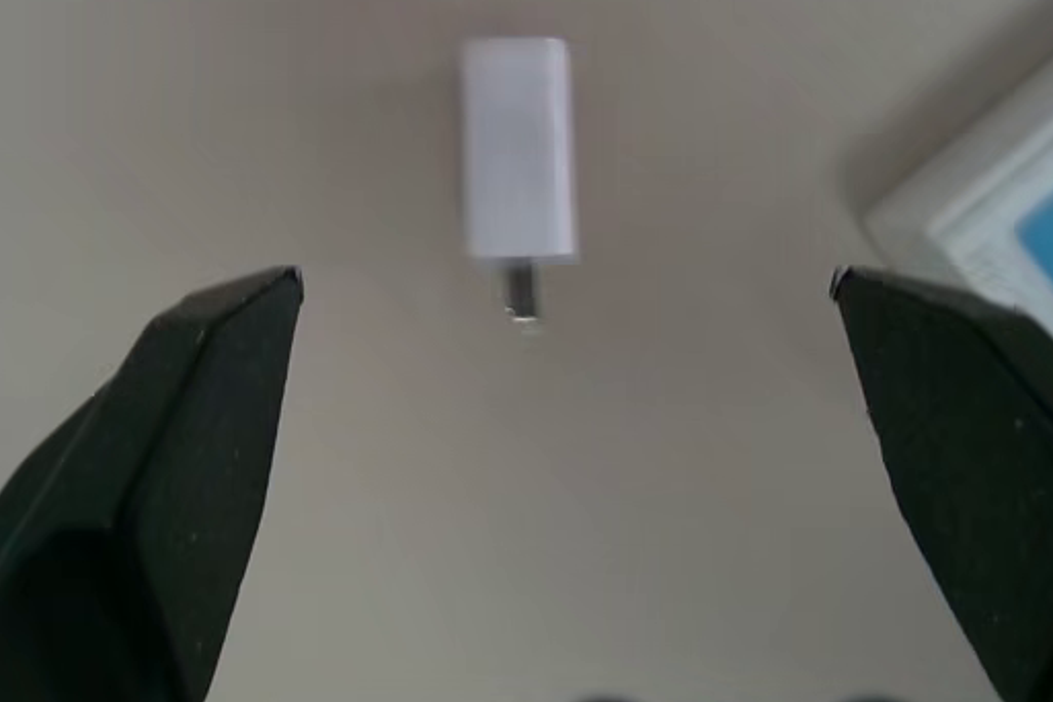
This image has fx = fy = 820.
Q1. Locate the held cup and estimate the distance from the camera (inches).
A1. not in view

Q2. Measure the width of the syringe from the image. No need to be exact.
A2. syringe not found

